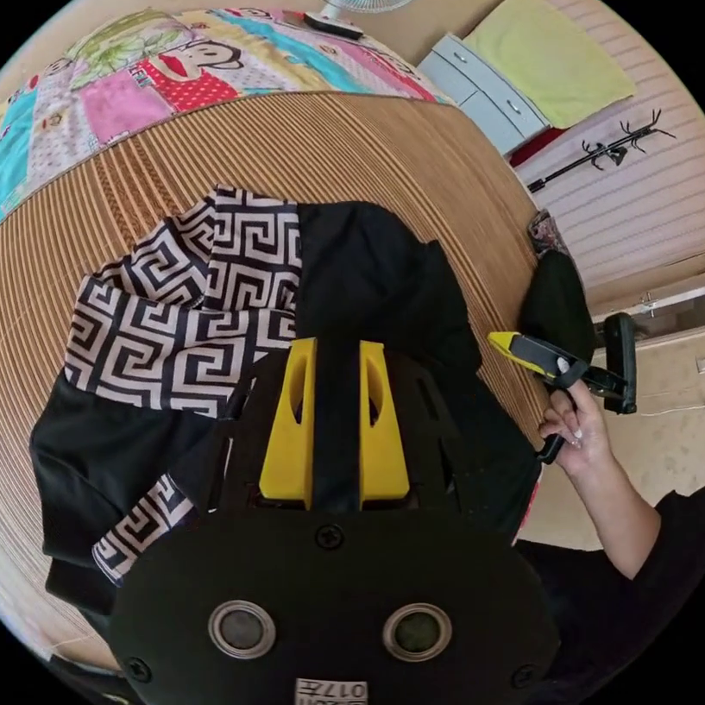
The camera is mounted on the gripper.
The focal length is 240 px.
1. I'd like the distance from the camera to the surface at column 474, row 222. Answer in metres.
Around 0.446 m.
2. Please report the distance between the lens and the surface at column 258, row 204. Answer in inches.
Around 8.7 in.
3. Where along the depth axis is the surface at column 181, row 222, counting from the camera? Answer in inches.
Around 7.4 in.
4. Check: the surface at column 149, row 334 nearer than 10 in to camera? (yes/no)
Yes.
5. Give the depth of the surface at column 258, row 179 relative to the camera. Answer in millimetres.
Around 237 mm.
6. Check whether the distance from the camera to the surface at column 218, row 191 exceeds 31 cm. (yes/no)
No.
